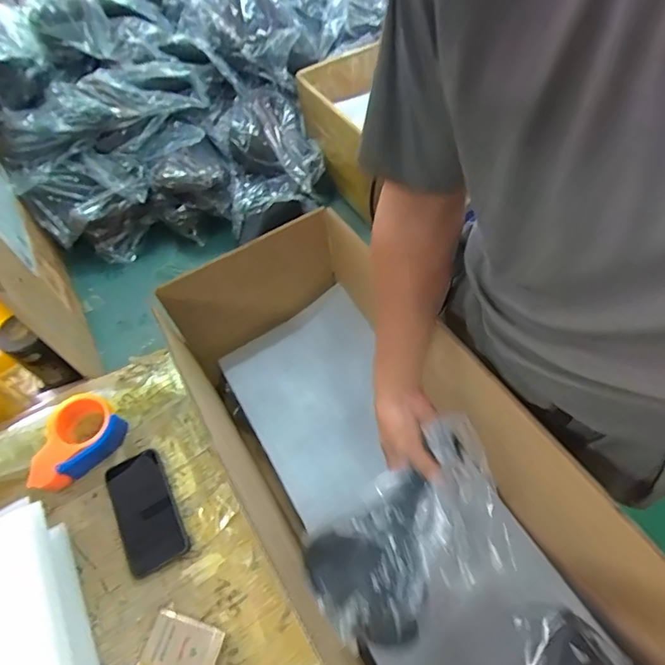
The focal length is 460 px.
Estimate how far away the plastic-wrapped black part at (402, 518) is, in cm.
54.9
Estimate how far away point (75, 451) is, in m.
0.655
